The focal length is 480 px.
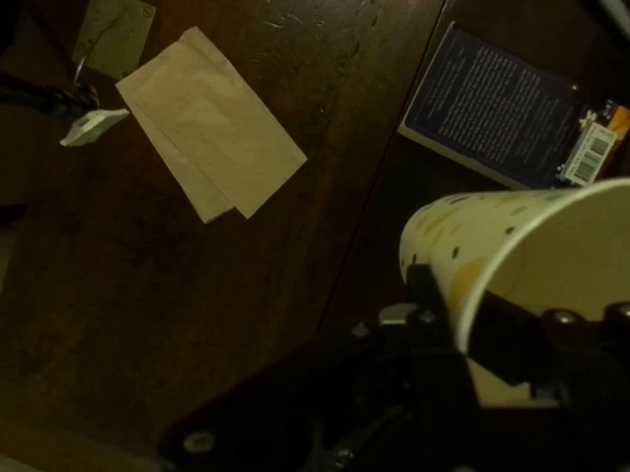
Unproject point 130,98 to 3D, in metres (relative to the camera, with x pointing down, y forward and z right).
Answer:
(-0.138, 0.498, -0.184)

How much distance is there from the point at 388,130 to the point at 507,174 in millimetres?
122

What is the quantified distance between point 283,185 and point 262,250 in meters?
0.069

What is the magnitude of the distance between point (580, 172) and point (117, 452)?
547 millimetres

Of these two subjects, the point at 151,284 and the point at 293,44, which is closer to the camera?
the point at 293,44

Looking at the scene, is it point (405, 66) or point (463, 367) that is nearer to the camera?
point (463, 367)

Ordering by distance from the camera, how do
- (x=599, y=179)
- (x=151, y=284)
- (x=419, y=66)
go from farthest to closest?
(x=151, y=284)
(x=419, y=66)
(x=599, y=179)

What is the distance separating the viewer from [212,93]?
48.7 cm

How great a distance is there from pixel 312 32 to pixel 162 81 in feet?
0.515

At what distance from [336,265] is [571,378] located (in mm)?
401

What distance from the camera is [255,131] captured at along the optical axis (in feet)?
1.593

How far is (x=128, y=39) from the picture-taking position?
49.7 cm

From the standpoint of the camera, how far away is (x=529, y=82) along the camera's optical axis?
1.401 feet

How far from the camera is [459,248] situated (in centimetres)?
15.0

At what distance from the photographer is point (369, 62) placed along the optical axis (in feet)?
1.541

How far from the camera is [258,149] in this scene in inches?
19.16

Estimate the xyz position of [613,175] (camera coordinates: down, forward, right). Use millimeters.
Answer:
(-57, 433, 281)

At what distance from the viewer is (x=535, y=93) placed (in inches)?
16.82

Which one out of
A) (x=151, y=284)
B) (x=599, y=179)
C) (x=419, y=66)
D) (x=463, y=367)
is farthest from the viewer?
(x=151, y=284)

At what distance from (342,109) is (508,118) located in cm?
15.8

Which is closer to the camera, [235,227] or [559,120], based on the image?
[559,120]

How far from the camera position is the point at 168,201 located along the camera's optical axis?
504 mm

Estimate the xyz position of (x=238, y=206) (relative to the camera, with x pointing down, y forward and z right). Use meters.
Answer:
(-0.030, 0.494, -0.076)
